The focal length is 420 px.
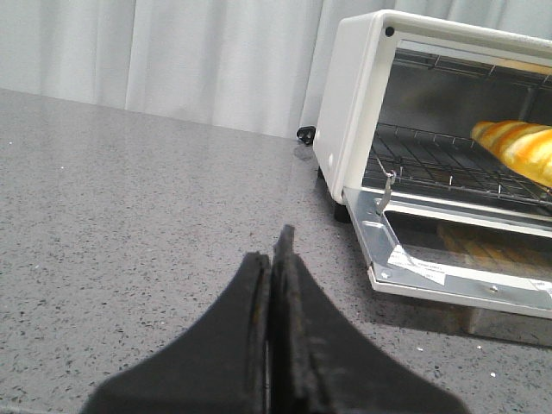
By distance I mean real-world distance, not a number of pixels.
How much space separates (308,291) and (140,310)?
0.624 ft

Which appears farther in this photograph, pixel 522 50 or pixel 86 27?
pixel 86 27

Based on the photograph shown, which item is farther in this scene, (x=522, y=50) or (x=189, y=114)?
(x=189, y=114)

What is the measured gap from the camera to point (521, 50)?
14.11 inches

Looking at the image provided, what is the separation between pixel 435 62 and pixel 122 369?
45.3cm

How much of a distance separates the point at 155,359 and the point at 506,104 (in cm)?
61.0

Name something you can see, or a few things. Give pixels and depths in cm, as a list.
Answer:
- oven (349, 96): 40.3 cm

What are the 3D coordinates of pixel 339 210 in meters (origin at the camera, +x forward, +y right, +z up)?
(0.431, 0.064, -0.024)

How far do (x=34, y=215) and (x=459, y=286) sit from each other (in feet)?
1.069

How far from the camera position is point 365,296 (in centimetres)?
31.3

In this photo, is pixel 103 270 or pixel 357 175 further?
pixel 357 175

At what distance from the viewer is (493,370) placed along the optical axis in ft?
0.849

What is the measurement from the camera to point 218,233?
370mm

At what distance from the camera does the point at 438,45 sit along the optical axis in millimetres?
364

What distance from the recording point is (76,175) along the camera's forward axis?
1.443ft

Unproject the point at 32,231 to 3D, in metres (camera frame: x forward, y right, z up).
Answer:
(0.321, -0.184, -0.033)

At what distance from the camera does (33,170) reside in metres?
0.433

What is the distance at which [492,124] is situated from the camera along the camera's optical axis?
1.593ft
